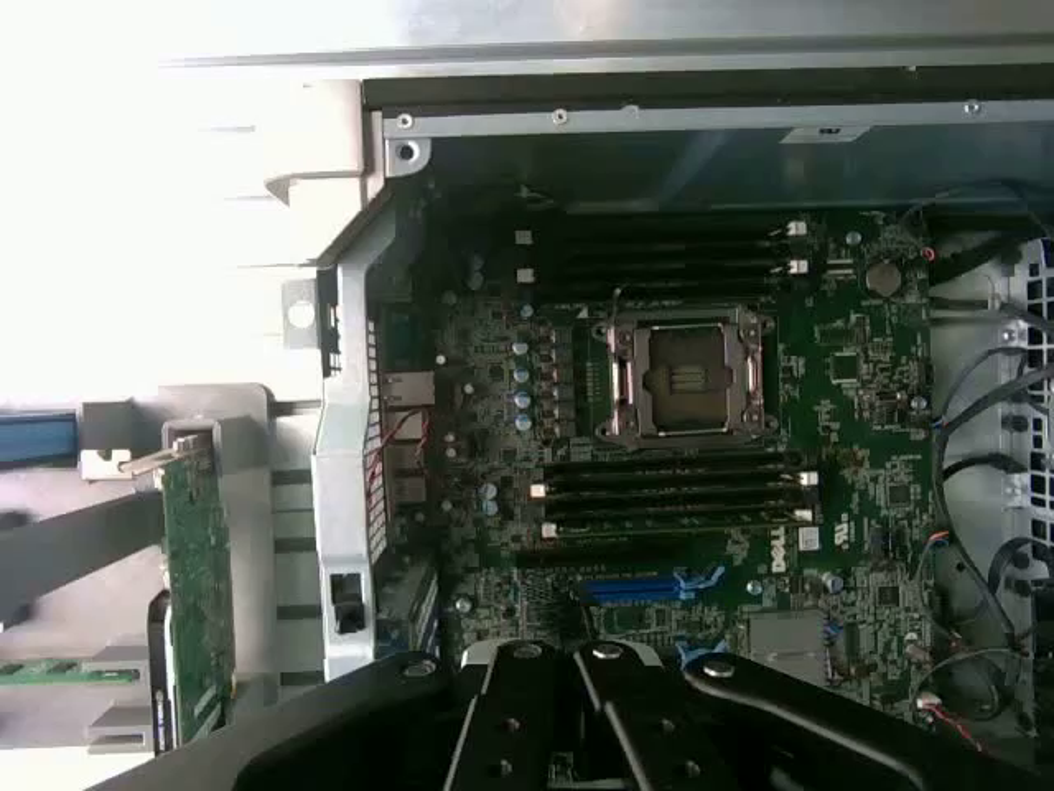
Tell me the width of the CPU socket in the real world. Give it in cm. About 8.4 cm.
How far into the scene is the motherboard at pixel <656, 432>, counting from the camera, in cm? Somewhere near 35.8 cm.
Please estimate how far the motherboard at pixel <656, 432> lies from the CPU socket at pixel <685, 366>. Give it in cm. Straight line: 4.0 cm.
